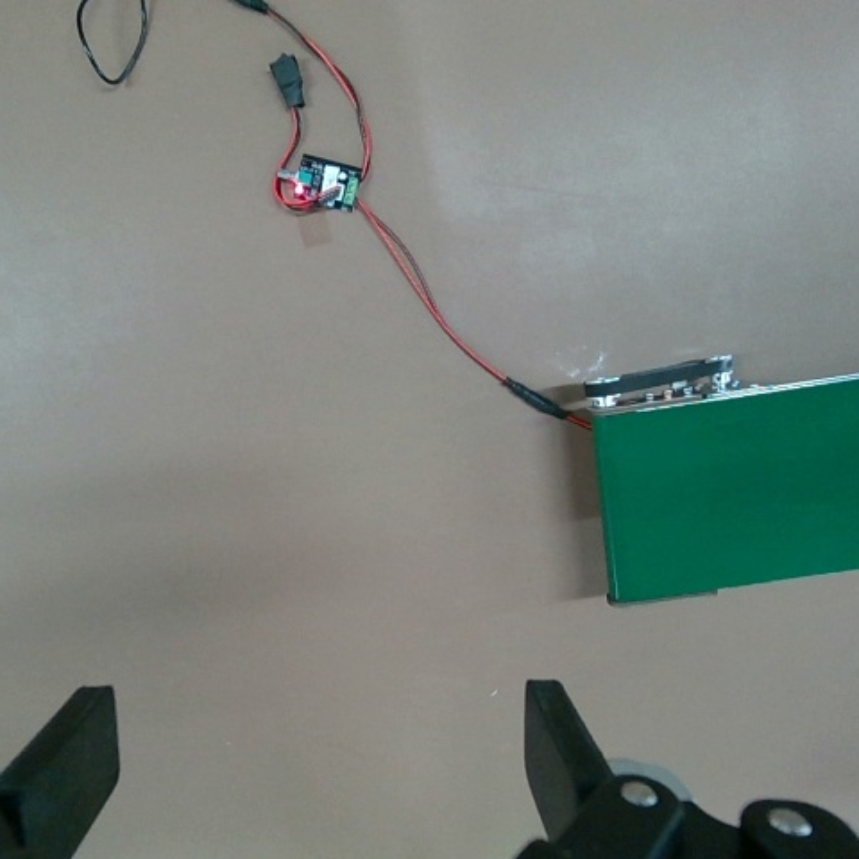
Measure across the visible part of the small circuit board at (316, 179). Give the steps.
True span ≈ 5.2 cm
Edges: (293, 174), (357, 190)
Apparent span = sqrt((357 - 293)^2 + (190 - 174)^2) = 66 px
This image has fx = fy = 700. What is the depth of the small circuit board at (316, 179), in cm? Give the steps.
Distance = focal length * true span / apparent span = 700 * 5.2 / 66 = 55.2 cm
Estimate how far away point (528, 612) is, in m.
0.615
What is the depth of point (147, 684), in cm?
63.4
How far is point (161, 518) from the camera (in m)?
0.608
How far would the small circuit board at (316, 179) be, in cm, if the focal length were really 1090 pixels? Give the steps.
Distance = focal length * true span / apparent span = 1090 * 5.2 / 66 = 85.9 cm
